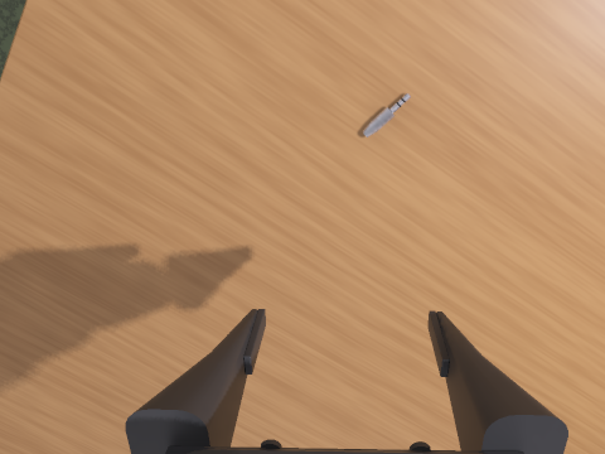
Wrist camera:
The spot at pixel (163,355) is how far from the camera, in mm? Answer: 371 mm.
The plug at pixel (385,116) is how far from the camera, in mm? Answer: 267 mm.
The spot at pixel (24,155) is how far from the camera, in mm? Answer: 319 mm.
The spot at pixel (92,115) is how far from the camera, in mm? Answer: 301 mm.
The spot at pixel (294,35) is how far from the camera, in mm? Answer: 264 mm.
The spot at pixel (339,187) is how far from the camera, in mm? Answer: 296 mm.
